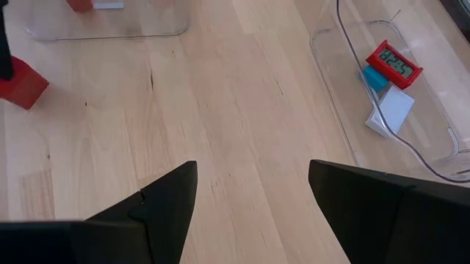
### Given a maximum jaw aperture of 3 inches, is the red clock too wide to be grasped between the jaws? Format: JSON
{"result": false}

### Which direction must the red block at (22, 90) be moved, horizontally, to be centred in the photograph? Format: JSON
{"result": "right"}

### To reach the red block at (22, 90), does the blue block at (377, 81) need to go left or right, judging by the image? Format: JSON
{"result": "left"}

